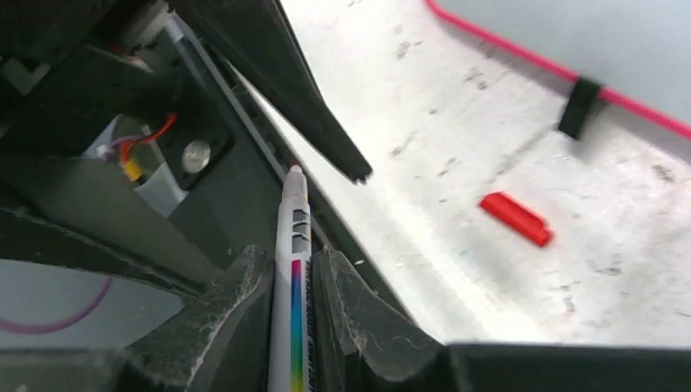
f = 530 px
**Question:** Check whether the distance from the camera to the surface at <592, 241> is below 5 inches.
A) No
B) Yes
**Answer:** A) No

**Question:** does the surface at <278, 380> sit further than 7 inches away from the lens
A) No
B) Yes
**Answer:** A) No

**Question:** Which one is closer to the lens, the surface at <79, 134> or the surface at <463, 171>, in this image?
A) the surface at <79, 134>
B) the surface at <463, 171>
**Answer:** A) the surface at <79, 134>

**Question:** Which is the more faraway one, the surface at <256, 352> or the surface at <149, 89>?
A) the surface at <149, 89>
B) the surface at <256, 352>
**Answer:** A) the surface at <149, 89>

